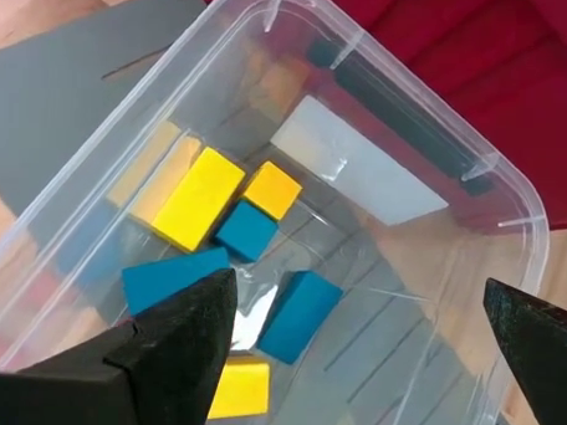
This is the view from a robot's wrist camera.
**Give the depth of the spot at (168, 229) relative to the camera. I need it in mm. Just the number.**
260

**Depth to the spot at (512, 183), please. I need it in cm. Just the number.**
20.2

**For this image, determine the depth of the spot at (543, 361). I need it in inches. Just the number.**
3.0

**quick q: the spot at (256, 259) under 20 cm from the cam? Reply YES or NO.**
NO

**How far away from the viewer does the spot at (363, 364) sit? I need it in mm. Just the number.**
320

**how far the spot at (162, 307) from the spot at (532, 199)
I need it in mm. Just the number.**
201

